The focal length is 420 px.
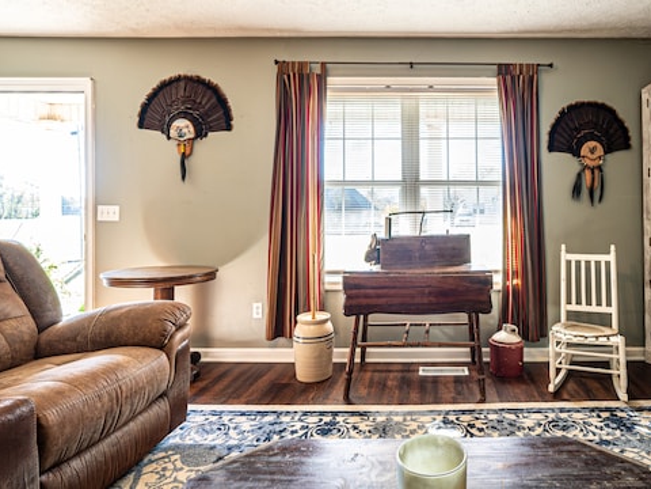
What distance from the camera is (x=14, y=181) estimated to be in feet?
16.3

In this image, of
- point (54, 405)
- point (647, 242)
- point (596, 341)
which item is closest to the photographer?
point (54, 405)

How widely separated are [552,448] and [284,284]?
2.31 metres

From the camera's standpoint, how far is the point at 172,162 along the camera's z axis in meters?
3.33

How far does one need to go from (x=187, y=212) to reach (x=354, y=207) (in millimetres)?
1305

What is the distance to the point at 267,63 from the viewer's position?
10.7 ft

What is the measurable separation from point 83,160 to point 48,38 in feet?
3.21

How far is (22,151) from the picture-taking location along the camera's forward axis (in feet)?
16.9

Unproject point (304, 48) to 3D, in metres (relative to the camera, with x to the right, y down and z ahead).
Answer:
(-0.16, -1.51, 3.25)

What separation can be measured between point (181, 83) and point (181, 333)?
210 centimetres

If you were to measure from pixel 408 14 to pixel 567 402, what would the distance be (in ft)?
8.72

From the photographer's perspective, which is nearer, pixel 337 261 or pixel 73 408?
pixel 73 408

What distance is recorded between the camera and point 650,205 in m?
2.97

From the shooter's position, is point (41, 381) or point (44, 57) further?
point (44, 57)

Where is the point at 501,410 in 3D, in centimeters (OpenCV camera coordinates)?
(97, 92, 228)

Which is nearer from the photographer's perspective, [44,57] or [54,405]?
[54,405]

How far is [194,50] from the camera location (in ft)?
10.8

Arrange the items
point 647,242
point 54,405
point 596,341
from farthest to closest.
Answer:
point 647,242 → point 596,341 → point 54,405

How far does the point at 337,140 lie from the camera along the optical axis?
131 inches

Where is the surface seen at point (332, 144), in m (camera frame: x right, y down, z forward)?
(0.07, -0.79, 3.33)

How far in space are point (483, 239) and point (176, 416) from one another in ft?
8.08

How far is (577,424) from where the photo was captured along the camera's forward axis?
2109mm

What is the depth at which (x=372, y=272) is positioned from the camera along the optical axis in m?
2.55
